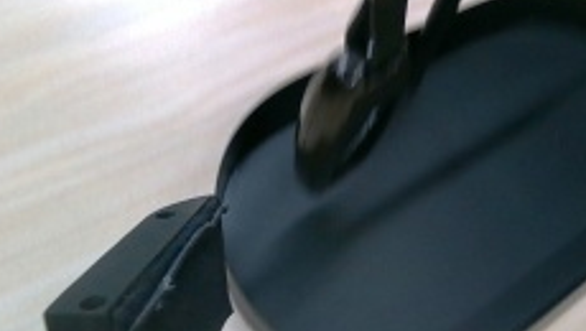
The hanging fob at (340, 115) closer than 3 inches to the lens? Answer: no
What's the distance from my viewpoint to the tray at (551, 141)? Roughly is fine. Write numbers in words. Answer: twelve inches
What's the depth of point (304, 59) in this frame? Roughly is fine. Write numbers in words. Answer: twelve inches
How far away does point (365, 283) sit from the point where this was shot? Roughly is fine. Write numbers in words. Answer: ten inches
